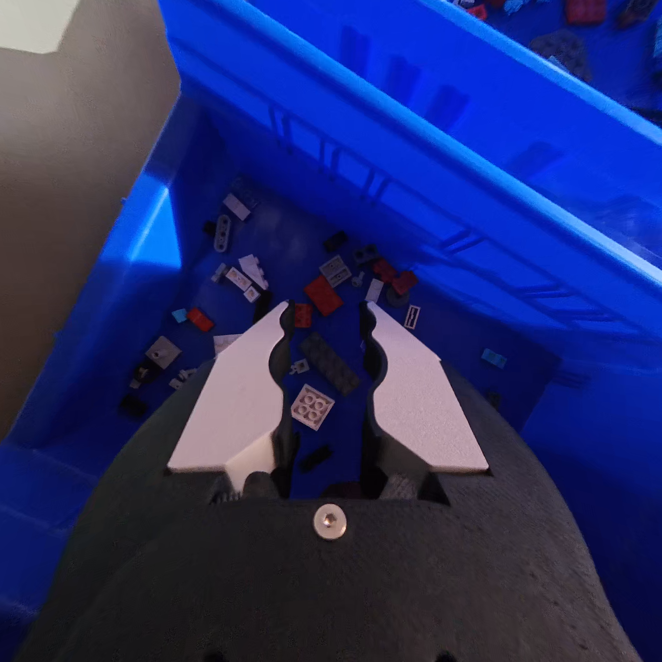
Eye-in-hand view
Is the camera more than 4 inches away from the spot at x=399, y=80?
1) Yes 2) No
1

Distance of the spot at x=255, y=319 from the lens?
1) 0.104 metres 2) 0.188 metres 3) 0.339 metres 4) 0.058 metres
2

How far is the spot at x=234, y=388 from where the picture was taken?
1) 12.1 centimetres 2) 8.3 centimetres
2

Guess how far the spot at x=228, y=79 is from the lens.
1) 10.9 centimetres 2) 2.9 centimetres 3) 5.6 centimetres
1

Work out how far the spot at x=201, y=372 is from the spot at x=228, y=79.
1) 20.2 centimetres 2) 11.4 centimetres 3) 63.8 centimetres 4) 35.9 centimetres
2

